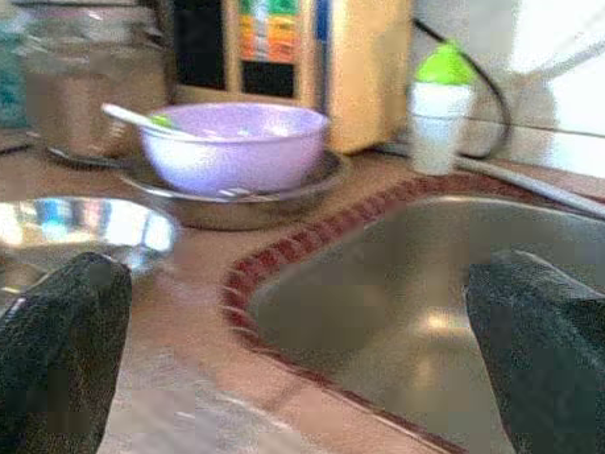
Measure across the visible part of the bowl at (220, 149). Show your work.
Physical size ≈ 12.7 cm
Endpoints: (144, 149), (322, 149)
Size in the image = 322 − 144 = 178 px
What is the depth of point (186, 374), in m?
0.22
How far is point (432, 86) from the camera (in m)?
0.45
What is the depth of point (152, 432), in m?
0.19
